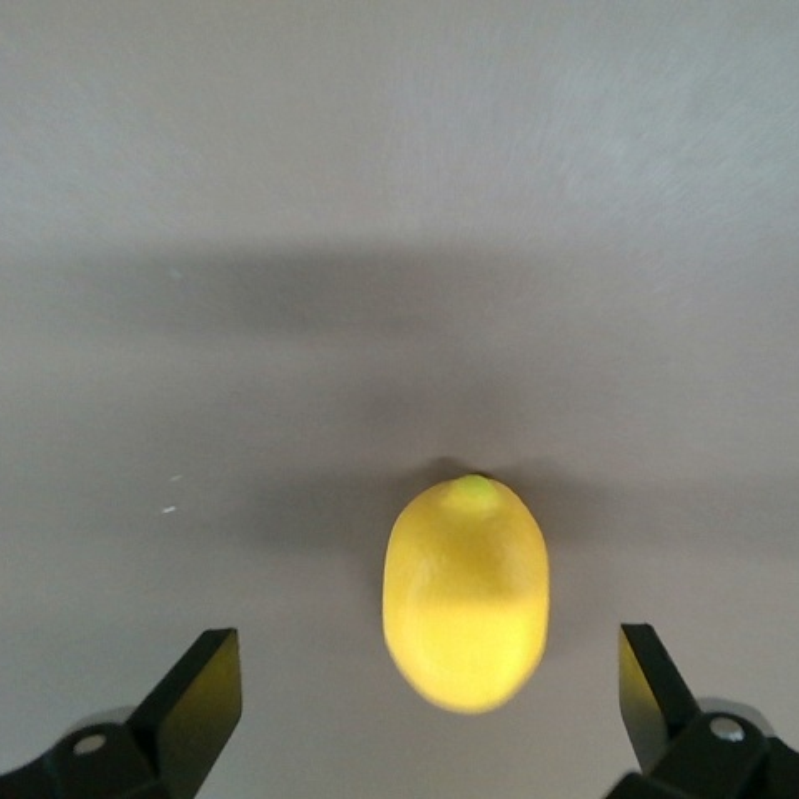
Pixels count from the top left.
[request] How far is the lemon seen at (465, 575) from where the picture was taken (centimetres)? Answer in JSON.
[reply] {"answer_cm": 20.8}
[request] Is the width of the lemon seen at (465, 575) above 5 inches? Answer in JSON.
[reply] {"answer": false}
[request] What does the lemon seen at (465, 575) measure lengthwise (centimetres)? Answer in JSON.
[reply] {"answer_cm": 8.0}
